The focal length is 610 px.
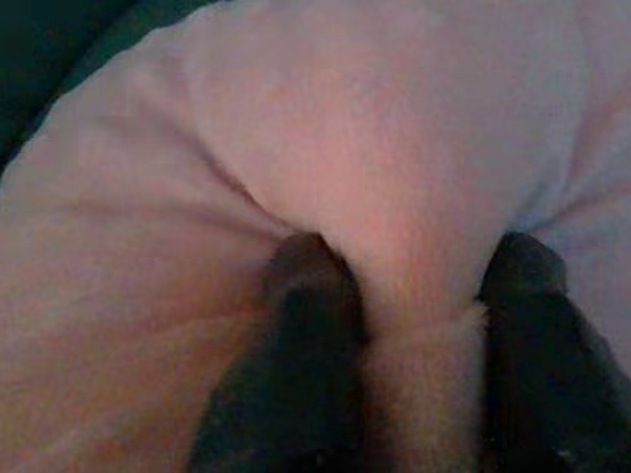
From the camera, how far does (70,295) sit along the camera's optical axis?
0.101 metres

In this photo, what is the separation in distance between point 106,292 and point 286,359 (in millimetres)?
47

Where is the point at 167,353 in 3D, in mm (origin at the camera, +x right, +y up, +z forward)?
(-22, -17, 92)

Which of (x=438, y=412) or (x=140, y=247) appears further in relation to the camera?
(x=140, y=247)

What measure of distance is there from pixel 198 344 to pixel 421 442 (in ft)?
0.134

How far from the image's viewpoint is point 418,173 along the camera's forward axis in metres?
0.082

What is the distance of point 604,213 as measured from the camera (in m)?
0.098

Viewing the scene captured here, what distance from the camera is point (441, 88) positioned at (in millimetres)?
90

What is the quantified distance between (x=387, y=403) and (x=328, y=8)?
0.260ft

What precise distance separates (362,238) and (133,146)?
0.059m

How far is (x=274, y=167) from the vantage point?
0.334 ft

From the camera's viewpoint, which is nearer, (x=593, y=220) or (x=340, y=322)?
(x=340, y=322)

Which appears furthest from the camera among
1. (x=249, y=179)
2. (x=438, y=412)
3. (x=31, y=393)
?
(x=249, y=179)

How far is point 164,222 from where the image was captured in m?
0.109

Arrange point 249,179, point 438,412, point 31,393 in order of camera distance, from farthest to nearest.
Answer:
point 249,179 > point 31,393 > point 438,412

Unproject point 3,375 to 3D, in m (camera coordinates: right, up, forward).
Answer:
(-0.044, -0.020, 0.091)

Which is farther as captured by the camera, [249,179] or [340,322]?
[249,179]

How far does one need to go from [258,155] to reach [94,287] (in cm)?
3.4

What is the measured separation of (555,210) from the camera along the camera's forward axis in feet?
0.317

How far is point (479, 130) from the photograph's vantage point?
0.087 meters

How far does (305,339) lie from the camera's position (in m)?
0.067

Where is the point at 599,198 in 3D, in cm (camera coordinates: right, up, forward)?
(4.8, 0.6, 9.9)

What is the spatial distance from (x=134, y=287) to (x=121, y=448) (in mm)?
29
